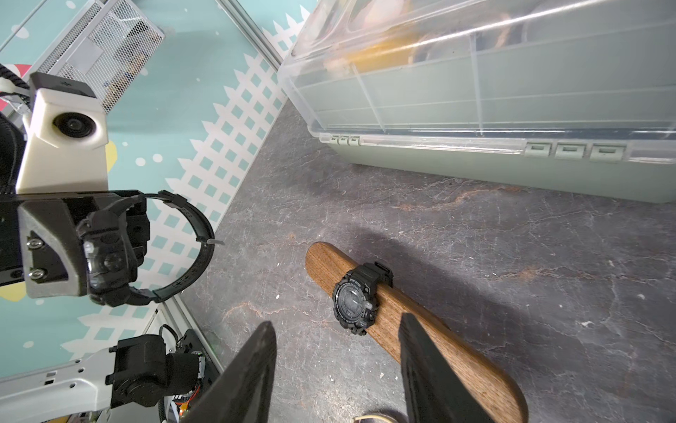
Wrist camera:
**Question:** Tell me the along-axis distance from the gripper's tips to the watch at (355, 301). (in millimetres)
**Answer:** 124

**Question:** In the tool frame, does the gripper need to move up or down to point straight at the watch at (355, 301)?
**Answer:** down

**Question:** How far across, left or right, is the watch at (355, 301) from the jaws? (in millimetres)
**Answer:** 23 to the right

